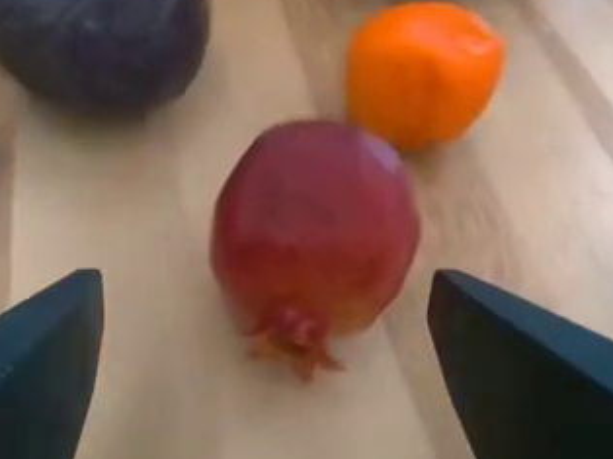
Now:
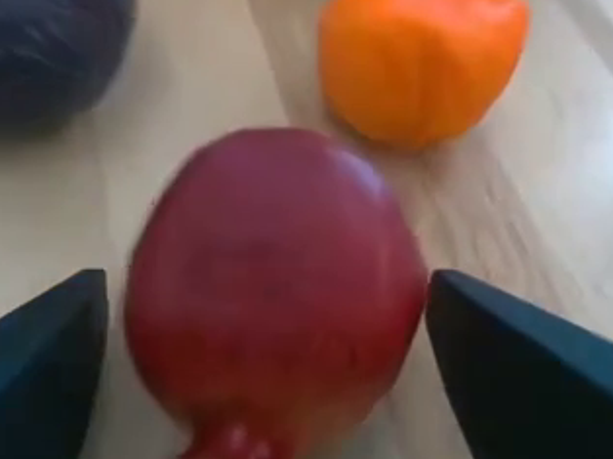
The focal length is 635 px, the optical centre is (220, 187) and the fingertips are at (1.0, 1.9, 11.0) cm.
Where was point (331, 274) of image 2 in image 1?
[358, 220]
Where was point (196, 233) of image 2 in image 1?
[263, 184]
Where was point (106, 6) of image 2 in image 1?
[192, 28]
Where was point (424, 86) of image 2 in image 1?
[425, 101]
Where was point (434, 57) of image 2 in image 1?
[433, 79]
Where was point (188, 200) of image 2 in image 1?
[257, 163]
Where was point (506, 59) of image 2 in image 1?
[486, 85]
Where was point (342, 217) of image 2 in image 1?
[365, 178]
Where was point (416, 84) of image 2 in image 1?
[420, 99]
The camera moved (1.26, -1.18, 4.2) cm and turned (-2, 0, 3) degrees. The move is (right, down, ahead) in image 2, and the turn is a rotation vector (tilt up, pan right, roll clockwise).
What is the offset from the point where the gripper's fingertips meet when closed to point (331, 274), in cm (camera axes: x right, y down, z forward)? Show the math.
Match in image 1: (358, 220)
Lens distortion: small
Without the rotation = (358, 220) rotated by (2, 0, -3) degrees = (359, 191)
Disparity in y = 191 - 274 = -83 px
Pixels from centre = 191 - 187 = 4 px
Depth = (focal length * move down - pixels from centre * move ahead) / disparity = (635 * (-1.18) - 4 * 4.2) / (-83) = (-749.3 - 16.8) / (-83) = -766.1 / (-83) = 9.2 cm
Right of the camera = (x - centre x) * depth / focal length = (331 - 220) * 9.2 / 635 = 1.6 cm
Down from the camera = (y - centre y) * depth / focal length = (274 - 187) * 9.2 / 635 = 1.3 cm
From the fingertips = (right, down, depth) - fingertips = (1.6, 1.3, 9.2) - (1.0, 1.9, 11.0) = (0.6, -0.6, -1.8) cm
Between the fingers? maybe
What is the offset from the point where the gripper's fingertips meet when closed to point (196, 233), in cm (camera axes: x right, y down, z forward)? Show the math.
Match in image 1: (263, 184)
Lens distortion: small
Without the rotation = (263, 184) rotated by (2, 0, -3) degrees = (262, 160)
Disparity in y = 160 - 233 = -73 px
Pixels from centre = 160 - 187 = -27 px
Depth = (focal length * move down - pixels from centre * move ahead) / disparity = (635 * (-1.18) - (-27) * 4.2) / (-73) = (-749.3 - (-113.4)) / (-73) = -635.9 / (-73) = 8.7 cm
Right of the camera = (x - centre x) * depth / focal length = (196 - 220) * 8.7 / 635 = -0.3 cm
Down from the camera = (y - centre y) * depth / focal length = (233 - 187) * 8.7 / 635 = 0.6 cm
From the fingertips = (right, down, depth) - fingertips = (-0.3, 0.6, 8.7) - (1.0, 1.9, 11.0) = (-1.3, -1.3, -2.3) cm
Between the fingers? no
